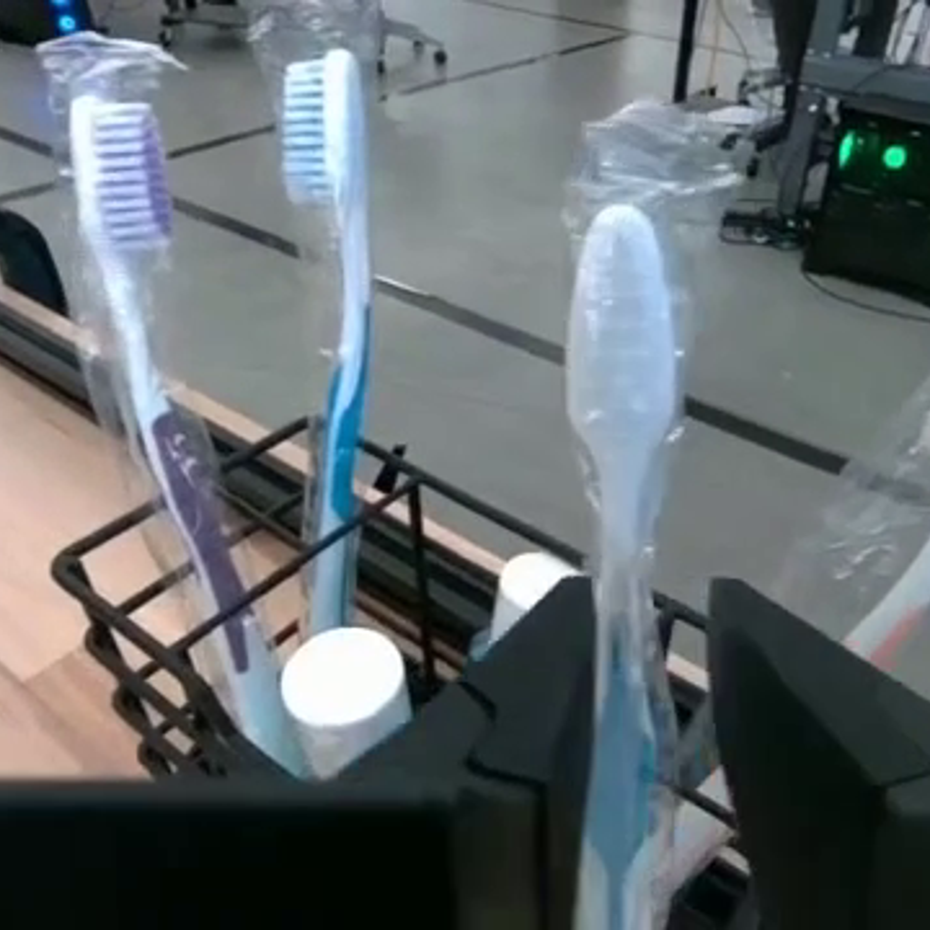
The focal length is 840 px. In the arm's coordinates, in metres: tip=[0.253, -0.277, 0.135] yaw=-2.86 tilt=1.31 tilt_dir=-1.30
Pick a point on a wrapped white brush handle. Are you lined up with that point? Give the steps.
Wrapped white brush handle: pixel (618, 492)
Spot straight below the gripper: (645, 657)
Error right in the image ≈ -0.005 m
Error up in the image ≈ 0.013 m
Image right, in the arm's axes = (cos(yaw), sin(yaw)) = (cos(-2.86), sin(-2.86)) = (-0.961, -0.278)
Image up, in the arm's axes = (-sin(yaw), cos(yaw)) = (0.278, -0.961)
Move = error right × image right + error up × image up = -0.005 × (-0.961, -0.278) + 0.013 × (0.278, -0.961) = (0.008, -0.011) m
Target = tip + move = (0.253, -0.277) + (0.008, -0.011) = (0.261, -0.288) m
Distance to move = √(0.008² + (-0.011)²) = 0.014 m
Lined up (within 0.02 m)? 0.014 < 0.02, so yes
